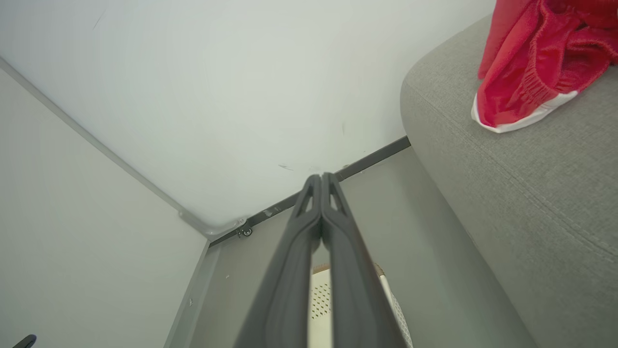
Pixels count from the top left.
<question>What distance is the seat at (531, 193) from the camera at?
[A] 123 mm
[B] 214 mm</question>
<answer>[B]</answer>
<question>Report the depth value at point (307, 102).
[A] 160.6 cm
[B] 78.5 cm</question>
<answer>[B]</answer>
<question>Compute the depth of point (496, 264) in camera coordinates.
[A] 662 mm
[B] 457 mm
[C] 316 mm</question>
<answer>[C]</answer>
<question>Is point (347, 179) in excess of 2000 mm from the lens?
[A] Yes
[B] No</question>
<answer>[B]</answer>
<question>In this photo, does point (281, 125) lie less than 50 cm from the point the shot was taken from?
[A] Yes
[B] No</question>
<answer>[B]</answer>
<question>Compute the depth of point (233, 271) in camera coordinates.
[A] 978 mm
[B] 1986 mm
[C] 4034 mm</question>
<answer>[A]</answer>
